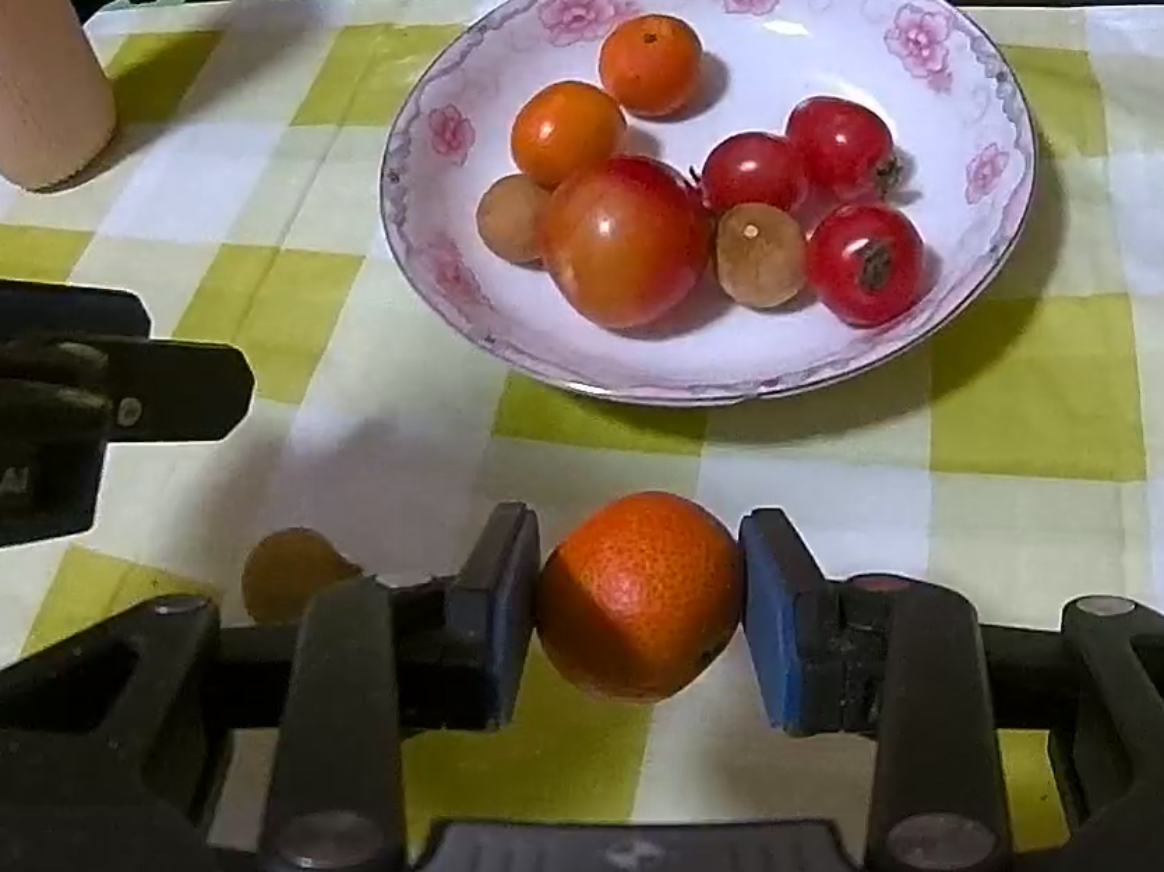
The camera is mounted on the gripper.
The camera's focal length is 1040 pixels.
In the comparison between the orange at pixel (642, 590) and the white floral plate, the closer to the camera is the orange.
The segment joining the orange at pixel (642, 590) and the white floral plate at pixel (790, 24) has a length of 25.4 cm.
Measured across, the orange at pixel (642, 590) comes to 2.9 cm.
